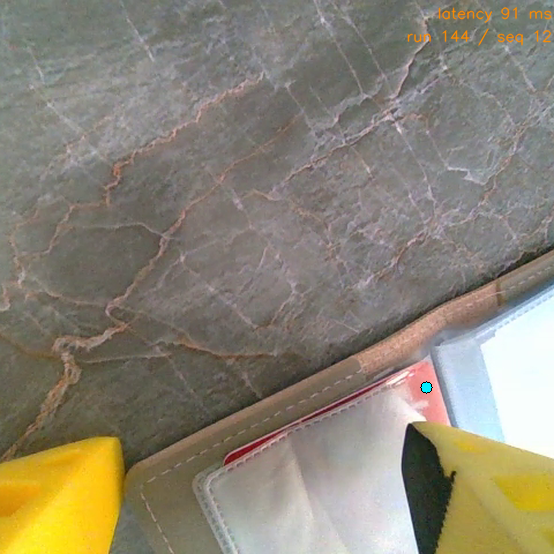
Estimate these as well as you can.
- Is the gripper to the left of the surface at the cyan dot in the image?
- yes
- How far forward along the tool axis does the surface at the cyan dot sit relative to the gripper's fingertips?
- approx. 0.020 meters
